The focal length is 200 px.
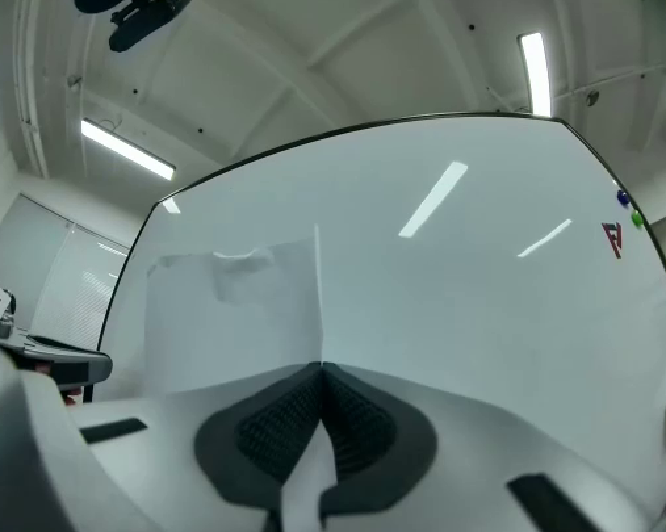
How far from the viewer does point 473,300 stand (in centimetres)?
17.3

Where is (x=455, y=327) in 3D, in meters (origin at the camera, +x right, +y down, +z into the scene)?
(0.113, 0.057, 0.165)

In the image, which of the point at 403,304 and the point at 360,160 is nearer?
the point at 403,304

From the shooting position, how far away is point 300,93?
1.87 meters

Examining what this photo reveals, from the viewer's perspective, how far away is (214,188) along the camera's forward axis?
16.47 inches

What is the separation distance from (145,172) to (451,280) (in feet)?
12.74

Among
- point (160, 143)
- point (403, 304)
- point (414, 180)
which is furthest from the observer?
point (160, 143)

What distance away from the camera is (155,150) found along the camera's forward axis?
202.5 cm

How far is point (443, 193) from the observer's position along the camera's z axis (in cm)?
23.7

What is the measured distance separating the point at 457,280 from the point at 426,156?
8.25 inches

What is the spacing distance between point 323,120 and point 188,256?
2615 mm

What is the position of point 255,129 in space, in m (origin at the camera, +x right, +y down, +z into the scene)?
(-1.018, -1.844, 2.230)

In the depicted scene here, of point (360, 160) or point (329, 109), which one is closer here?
point (360, 160)

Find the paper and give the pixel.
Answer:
[231, 317]

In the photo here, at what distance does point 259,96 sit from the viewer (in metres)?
1.86

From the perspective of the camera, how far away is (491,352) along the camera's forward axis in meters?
0.14

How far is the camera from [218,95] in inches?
68.44

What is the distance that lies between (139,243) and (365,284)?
0.66 meters
